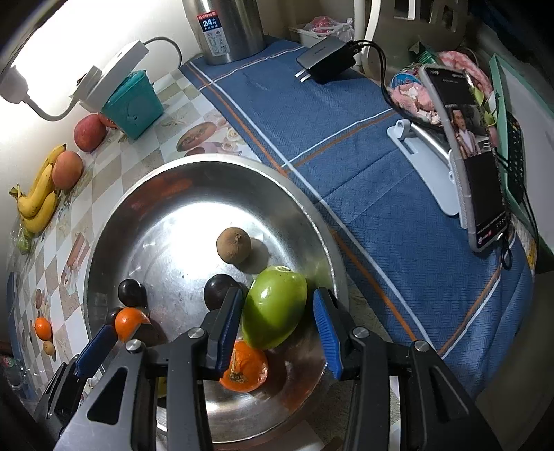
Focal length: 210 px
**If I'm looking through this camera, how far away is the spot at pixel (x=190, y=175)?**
16.8 centimetres

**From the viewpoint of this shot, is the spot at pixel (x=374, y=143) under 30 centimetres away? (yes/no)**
Yes

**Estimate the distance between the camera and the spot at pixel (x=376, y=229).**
15.5 centimetres

